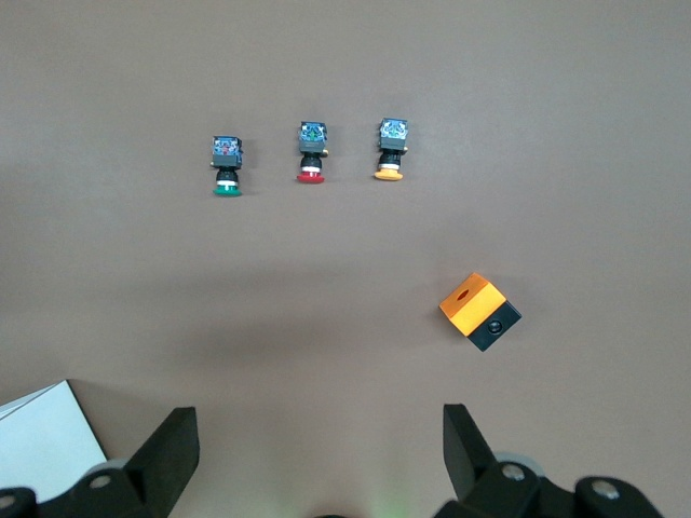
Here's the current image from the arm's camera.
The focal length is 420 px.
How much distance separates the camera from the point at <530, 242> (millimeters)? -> 603 mm
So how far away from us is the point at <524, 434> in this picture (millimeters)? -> 652 mm
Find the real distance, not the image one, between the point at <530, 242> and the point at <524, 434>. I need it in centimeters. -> 30.4 cm
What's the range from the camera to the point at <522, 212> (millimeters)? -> 597 mm
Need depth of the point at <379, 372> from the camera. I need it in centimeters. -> 64.1 cm
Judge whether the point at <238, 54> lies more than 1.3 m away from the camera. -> nope
